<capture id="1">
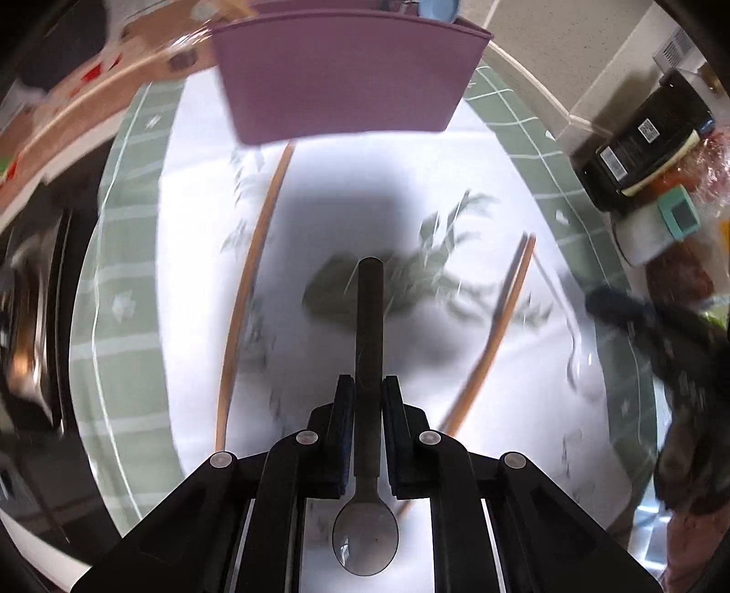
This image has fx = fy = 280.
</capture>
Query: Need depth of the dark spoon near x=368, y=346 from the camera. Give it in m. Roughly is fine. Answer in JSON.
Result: {"estimate_m": 0.12}
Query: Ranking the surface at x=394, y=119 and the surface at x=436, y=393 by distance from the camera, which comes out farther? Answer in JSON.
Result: {"estimate": "surface at x=394, y=119"}
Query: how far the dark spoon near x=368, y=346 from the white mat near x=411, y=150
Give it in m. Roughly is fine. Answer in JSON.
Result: {"estimate_m": 0.16}
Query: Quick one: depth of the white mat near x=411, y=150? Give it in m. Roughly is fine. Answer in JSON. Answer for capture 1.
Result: {"estimate_m": 0.19}
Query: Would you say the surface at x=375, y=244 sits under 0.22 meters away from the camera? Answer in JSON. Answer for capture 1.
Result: {"estimate": true}
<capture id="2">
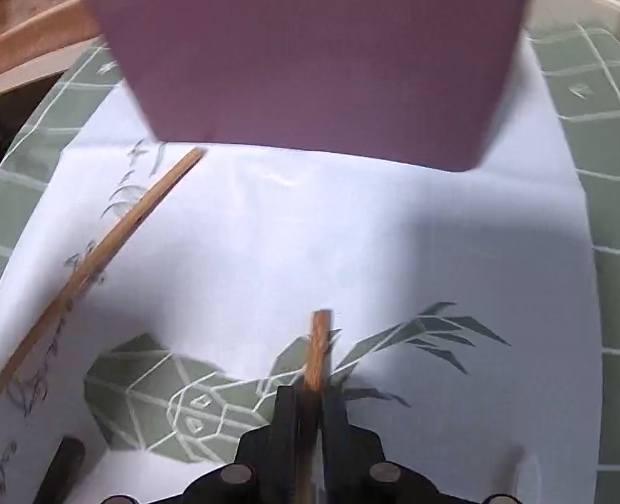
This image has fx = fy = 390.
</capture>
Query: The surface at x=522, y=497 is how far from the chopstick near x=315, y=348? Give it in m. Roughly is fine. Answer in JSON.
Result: {"estimate_m": 0.09}
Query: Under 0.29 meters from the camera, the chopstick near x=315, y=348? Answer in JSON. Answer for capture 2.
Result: {"estimate": true}
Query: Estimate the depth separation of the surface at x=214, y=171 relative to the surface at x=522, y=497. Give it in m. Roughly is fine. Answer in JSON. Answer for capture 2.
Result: {"estimate_m": 0.09}
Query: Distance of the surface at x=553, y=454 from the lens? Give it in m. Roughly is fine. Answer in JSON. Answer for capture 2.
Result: {"estimate_m": 0.10}
